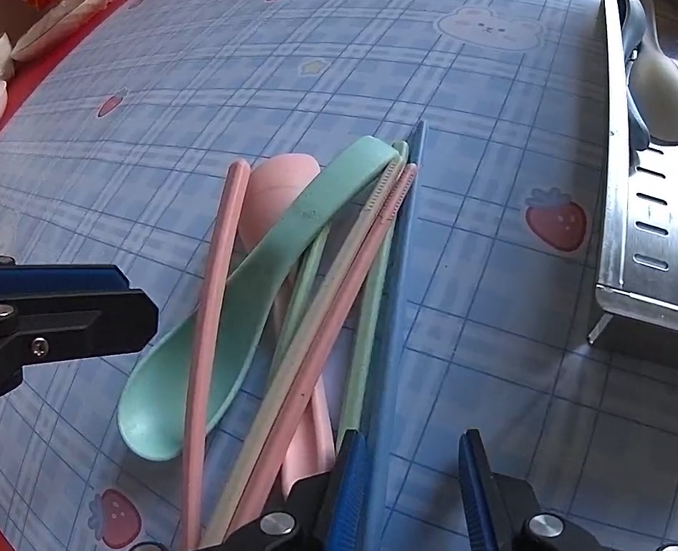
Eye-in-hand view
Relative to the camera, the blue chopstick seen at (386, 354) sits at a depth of one hundred forty-three millimetres.
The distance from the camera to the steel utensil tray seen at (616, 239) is one hundred two millimetres.
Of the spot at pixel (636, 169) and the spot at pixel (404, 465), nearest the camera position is the spot at pixel (404, 465).
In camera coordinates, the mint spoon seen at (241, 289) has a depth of one hundred fifty-two millimetres.
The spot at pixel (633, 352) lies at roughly one hundred nineteen millimetres from the camera.
